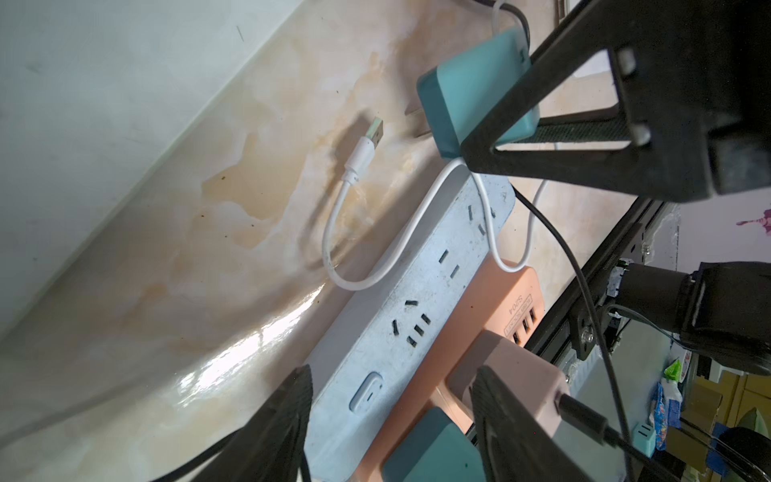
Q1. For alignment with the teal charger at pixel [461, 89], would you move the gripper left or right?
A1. right

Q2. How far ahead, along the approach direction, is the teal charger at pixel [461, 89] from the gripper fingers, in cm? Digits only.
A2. 7.8

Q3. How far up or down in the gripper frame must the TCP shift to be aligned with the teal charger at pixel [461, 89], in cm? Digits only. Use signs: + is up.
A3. 8.8

